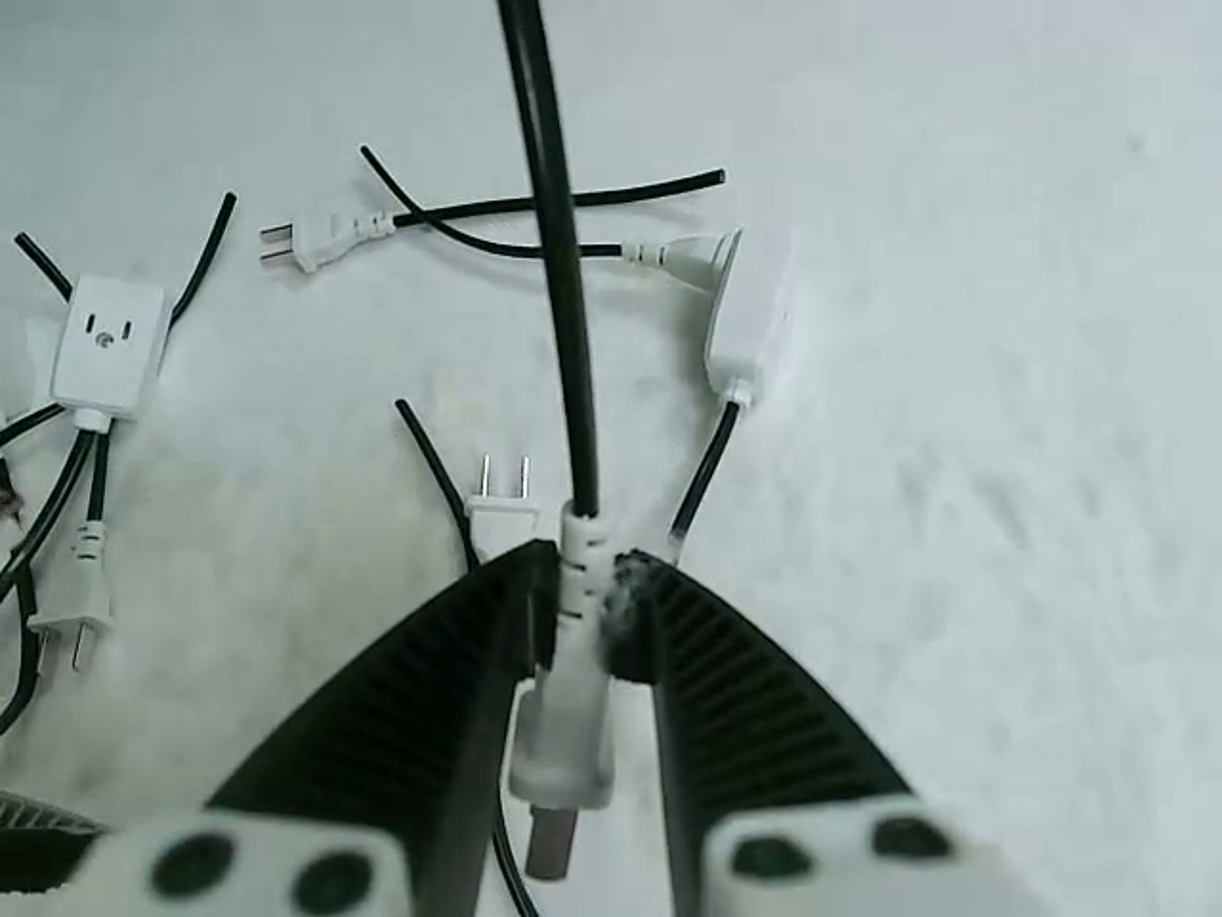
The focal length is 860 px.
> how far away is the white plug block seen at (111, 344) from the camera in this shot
31.7 cm.
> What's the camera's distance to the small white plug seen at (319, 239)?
33.2 cm.
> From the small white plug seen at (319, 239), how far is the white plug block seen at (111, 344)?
8.4 cm.
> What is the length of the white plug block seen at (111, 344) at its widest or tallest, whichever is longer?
5.6 cm.
